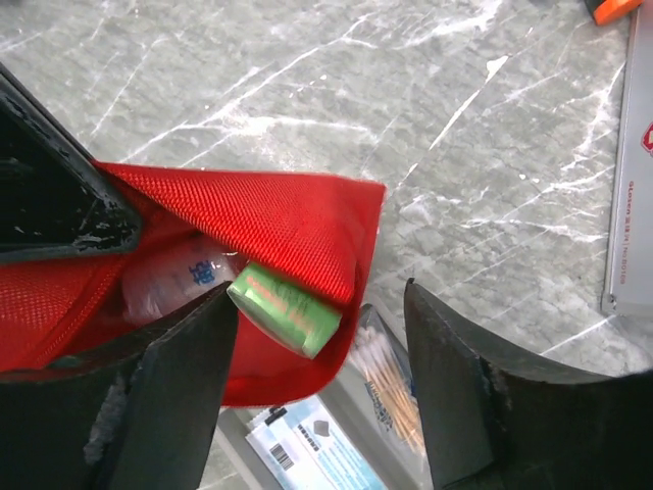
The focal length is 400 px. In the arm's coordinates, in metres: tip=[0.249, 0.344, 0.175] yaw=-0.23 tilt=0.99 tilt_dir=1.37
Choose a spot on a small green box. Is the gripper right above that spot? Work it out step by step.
Small green box: pixel (286, 306)
Spot straight below the gripper: (319, 292)
Offset right in the picture ~ -0.007 m
Offset up in the picture ~ -0.004 m
Picture right, in the arm's axes = (cos(yaw), sin(yaw)) = (cos(-0.23), sin(-0.23)) = (0.974, -0.228)
Picture up, in the arm's axes = (-sin(yaw), cos(yaw)) = (0.228, 0.974)
Move = offset right * picture right + offset up * picture up = -0.007 * (0.974, -0.228) + (-0.004) * (0.228, 0.974) = (-0.008, -0.002) m
Target = tip + move = (0.249, 0.344) + (-0.008, -0.002) = (0.241, 0.342) m
Length of the move = sqrt((-0.008)**2 + (-0.002)**2) = 0.008 m
Lined up (within 0.02 m)? 0.008 < 0.02, so yes
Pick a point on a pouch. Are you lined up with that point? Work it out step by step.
Pouch: pixel (275, 219)
Spot straight below the gripper: (319, 292)
Offset right in the picture ~ -0.010 m
Offset up in the picture ~ 0.021 m
Picture right, in the arm's axes = (cos(yaw), sin(yaw)) = (cos(-0.23), sin(-0.23)) = (0.974, -0.228)
Picture up, in the arm's axes = (-sin(yaw), cos(yaw)) = (0.228, 0.974)
Move = offset right * picture right + offset up * picture up = -0.010 * (0.974, -0.228) + 0.021 * (0.228, 0.974) = (-0.005, 0.023) m
Target = tip + move = (0.249, 0.344) + (-0.005, 0.023) = (0.244, 0.367) m
Length of the move = sqrt((-0.005)**2 + 0.023**2) = 0.024 m
Lined up (within 0.02 m)? 0.024 >= 0.02, so no
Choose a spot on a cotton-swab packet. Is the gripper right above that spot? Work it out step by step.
Cotton-swab packet: pixel (390, 386)
Spot straight below the gripper: (319, 292)
Offset right in the picture ~ 0.038 m
Offset up in the picture ~ -0.067 m
Picture right, in the arm's axes = (cos(yaw), sin(yaw)) = (cos(-0.23), sin(-0.23)) = (0.974, -0.228)
Picture up, in the arm's axes = (-sin(yaw), cos(yaw)) = (0.228, 0.974)
Move = offset right * picture right + offset up * picture up = 0.038 * (0.974, -0.228) + (-0.067) * (0.228, 0.974) = (0.022, -0.074) m
Target = tip + move = (0.249, 0.344) + (0.022, -0.074) = (0.271, 0.270) m
Length of the move = sqrt(0.022**2 + (-0.074)**2) = 0.077 m
Lined up (within 0.02 m)? 0.077 >= 0.02, so no
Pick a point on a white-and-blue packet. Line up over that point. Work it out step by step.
White-and-blue packet: pixel (306, 443)
Spot straight below the gripper: (319, 292)
Offset right in the picture ~ -0.022 m
Offset up in the picture ~ -0.110 m
Picture right, in the arm's axes = (cos(yaw), sin(yaw)) = (cos(-0.23), sin(-0.23)) = (0.974, -0.228)
Picture up, in the arm's axes = (-sin(yaw), cos(yaw)) = (0.228, 0.974)
Move = offset right * picture right + offset up * picture up = -0.022 * (0.974, -0.228) + (-0.110) * (0.228, 0.974) = (-0.047, -0.102) m
Target = tip + move = (0.249, 0.344) + (-0.047, -0.102) = (0.202, 0.242) m
Length of the move = sqrt((-0.047)**2 + (-0.102)**2) = 0.112 m
Lined up before the move (within 0.02 m)? 0.112 >= 0.02, so no
